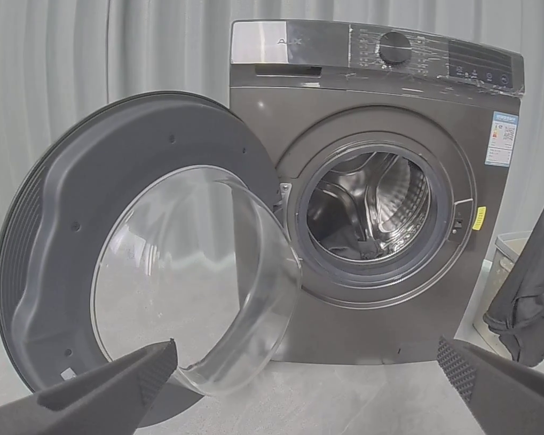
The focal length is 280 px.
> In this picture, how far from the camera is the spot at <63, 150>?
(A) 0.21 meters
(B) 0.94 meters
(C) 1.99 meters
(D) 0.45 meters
(A) 0.21 meters
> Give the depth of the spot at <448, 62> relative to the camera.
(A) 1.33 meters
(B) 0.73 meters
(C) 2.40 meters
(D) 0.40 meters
(D) 0.40 meters
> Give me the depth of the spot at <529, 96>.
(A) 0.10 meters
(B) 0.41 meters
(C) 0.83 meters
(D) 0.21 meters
(C) 0.83 meters
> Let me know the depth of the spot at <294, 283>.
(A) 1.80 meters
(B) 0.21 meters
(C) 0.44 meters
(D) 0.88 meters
(C) 0.44 meters
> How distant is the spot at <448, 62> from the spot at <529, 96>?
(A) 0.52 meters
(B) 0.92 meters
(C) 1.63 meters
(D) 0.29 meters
(B) 0.92 meters
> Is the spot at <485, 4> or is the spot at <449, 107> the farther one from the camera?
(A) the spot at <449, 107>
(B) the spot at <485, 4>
(B) the spot at <485, 4>
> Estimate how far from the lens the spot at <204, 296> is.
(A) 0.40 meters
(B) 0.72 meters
(A) 0.40 meters
